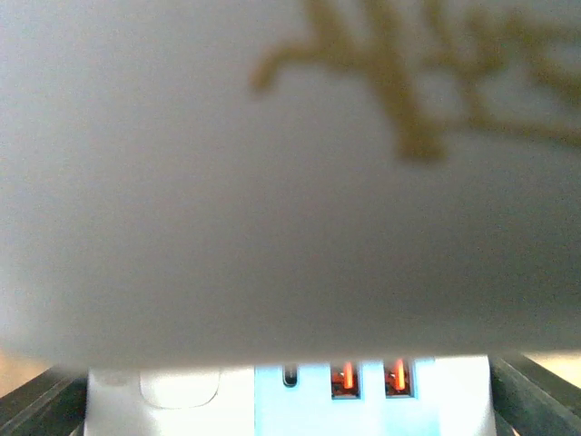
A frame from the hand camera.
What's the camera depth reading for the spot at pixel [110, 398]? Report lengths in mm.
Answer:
I'd say 72 mm.
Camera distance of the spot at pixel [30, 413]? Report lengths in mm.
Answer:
Roughly 57 mm.
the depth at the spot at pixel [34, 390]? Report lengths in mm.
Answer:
That's 64 mm.
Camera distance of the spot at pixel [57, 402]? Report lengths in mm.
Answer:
The spot at pixel [57, 402] sits about 62 mm away.
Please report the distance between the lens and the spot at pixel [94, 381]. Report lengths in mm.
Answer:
70 mm, roughly.
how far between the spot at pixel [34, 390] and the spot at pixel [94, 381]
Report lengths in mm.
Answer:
Close to 10 mm.
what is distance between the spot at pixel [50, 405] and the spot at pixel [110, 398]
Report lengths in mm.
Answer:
Approximately 14 mm.
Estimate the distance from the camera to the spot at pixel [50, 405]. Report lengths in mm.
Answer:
I'd estimate 60 mm.
